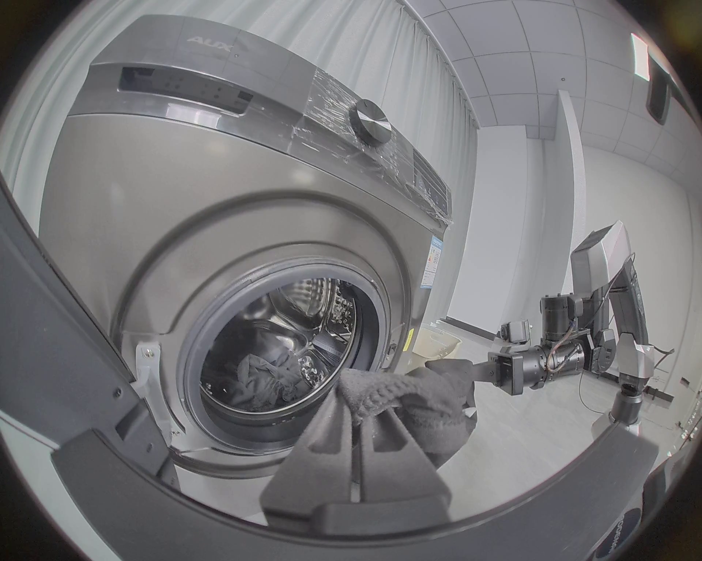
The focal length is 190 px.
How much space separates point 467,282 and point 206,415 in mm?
2485

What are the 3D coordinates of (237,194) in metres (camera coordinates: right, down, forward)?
(-0.094, -0.071, 0.134)

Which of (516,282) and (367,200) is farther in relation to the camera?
(516,282)

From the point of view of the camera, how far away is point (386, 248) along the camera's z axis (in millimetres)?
288

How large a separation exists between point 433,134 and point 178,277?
1.696 m

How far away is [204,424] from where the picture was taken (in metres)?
0.155

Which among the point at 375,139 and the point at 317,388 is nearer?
the point at 375,139

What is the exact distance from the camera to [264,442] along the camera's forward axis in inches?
8.94

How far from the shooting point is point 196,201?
11.5cm

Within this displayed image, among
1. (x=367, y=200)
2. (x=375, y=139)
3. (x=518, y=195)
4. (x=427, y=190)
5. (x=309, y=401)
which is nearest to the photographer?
(x=375, y=139)

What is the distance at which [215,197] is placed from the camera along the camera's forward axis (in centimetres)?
12.4

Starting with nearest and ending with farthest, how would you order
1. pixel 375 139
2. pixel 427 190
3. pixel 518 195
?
1. pixel 375 139
2. pixel 427 190
3. pixel 518 195

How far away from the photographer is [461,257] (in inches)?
82.62

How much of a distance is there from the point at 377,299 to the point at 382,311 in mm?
29

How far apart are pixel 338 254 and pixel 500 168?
8.878 ft

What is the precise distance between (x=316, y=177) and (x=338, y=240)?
7.9 centimetres

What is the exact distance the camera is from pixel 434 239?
380 mm

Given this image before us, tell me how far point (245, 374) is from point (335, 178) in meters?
0.413

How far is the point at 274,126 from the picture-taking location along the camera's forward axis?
13.1 centimetres

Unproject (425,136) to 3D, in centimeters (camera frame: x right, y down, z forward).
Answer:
(53.4, -102.9, 109.2)

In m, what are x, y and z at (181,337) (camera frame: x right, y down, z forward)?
(-0.154, 0.052, 0.133)

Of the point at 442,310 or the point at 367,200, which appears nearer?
the point at 367,200

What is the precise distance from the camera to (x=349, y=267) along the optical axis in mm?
244
